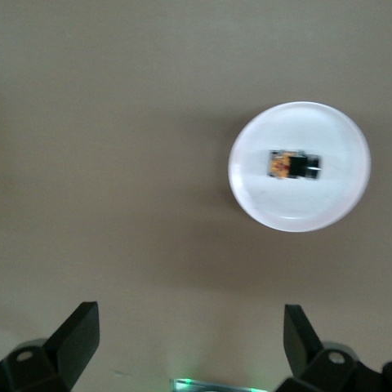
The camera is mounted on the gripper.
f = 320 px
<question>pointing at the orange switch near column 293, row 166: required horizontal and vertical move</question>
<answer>right 11.7 centimeters; up 7.1 centimeters</answer>
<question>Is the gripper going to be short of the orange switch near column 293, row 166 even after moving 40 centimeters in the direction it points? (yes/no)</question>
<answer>no</answer>
